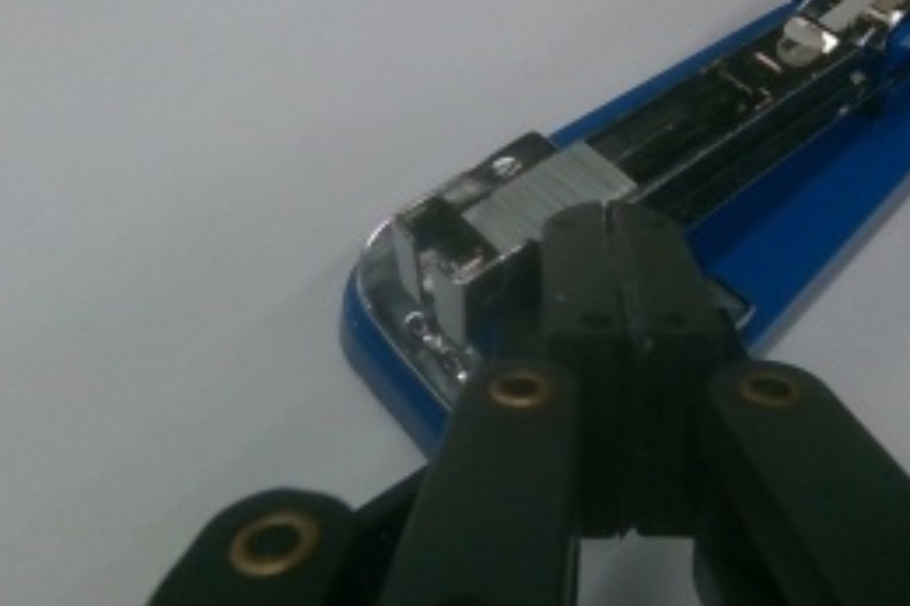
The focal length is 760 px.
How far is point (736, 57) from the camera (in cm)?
13.2
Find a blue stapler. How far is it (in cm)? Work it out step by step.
Position in the image: (782, 134)
Edges: (722, 44), (848, 250)
Size in the image = sqrt((848 - 722)**2 + (250 - 44)**2) = 241 px
Real size ~ 4.4 cm
Depth = focal length * real size / size in the image = 760 * 4.4 / 241 = 13.9 cm
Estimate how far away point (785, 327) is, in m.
0.136
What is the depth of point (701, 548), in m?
0.075
